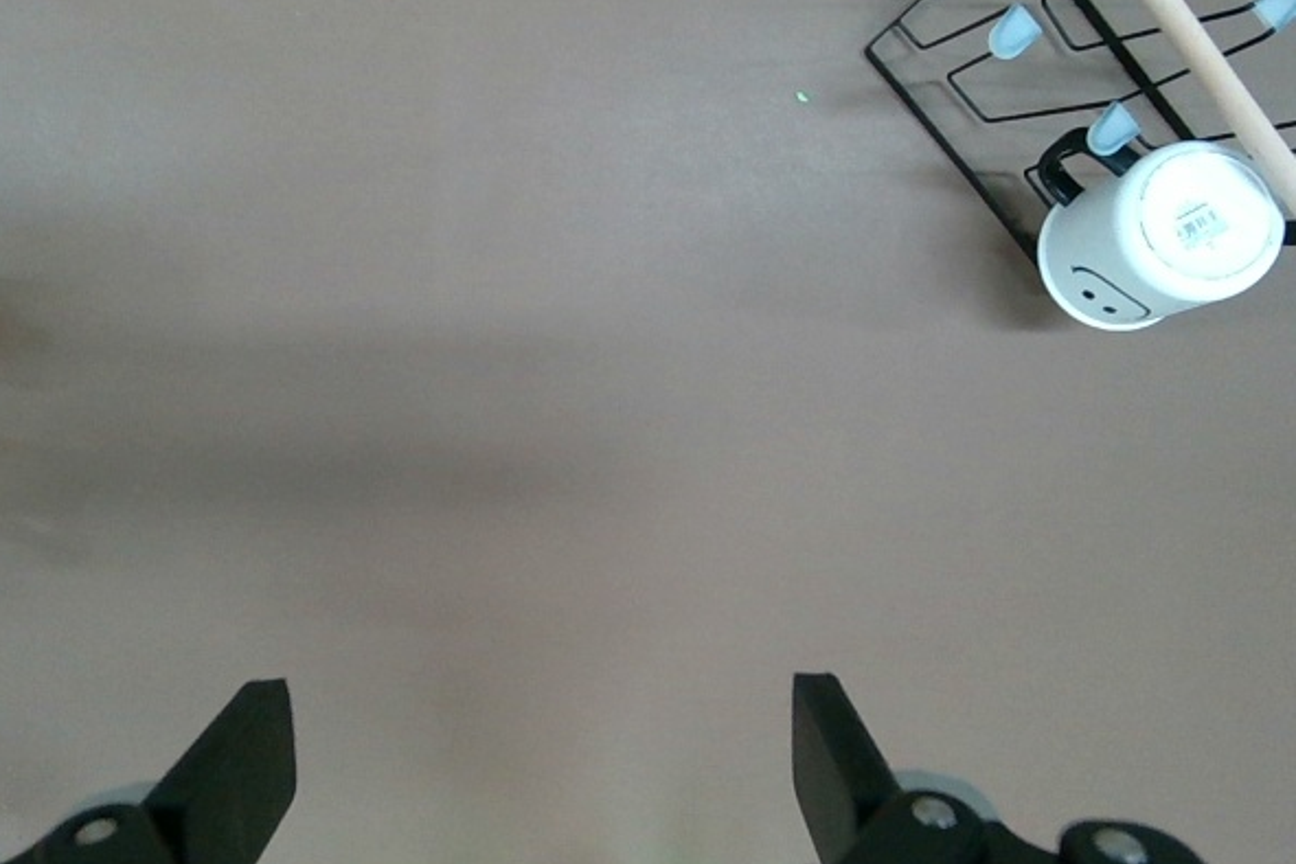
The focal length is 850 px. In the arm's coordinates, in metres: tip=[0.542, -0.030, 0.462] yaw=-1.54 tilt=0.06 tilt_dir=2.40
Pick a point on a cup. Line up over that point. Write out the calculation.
Cup: at (1180, 231)
Going straight down, the gripper lands at: (607, 362)
Offset right in the image ≈ 0.306 m
Offset up in the image ≈ 0.090 m
Image right, in the arm's axes = (cos(yaw), sin(yaw)) = (cos(-1.54), sin(-1.54)) = (0.031, -1.000)
Image up, in the arm's axes = (-sin(yaw), cos(yaw)) = (1.000, 0.031)
Move = offset right · image right + offset up · image up = 0.306 · (0.031, -1.000) + 0.090 · (1.000, 0.031) = (0.099, -0.303) m
Target = tip + move = (0.542, -0.030) + (0.099, -0.303) = (0.641, -0.333) m
Length of the move = √(0.099² + (-0.303)²) = 0.319 m
Lined up to begin with (within 0.02 m)? 0.319 ≥ 0.02, so no
